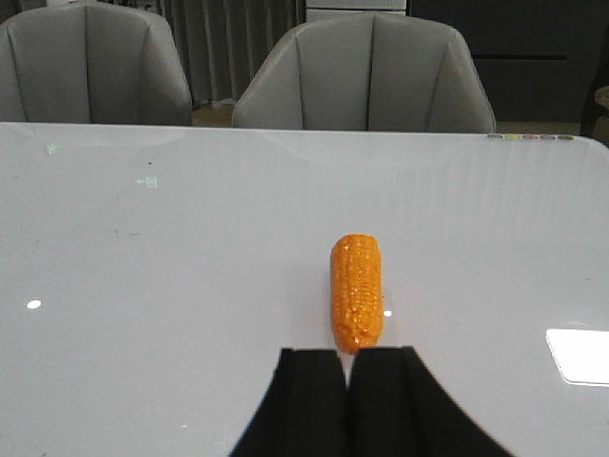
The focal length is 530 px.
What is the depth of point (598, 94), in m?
1.677
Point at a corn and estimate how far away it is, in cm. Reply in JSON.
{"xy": [356, 292], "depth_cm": 39.3}
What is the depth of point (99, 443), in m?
0.318
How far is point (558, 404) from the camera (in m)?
0.350
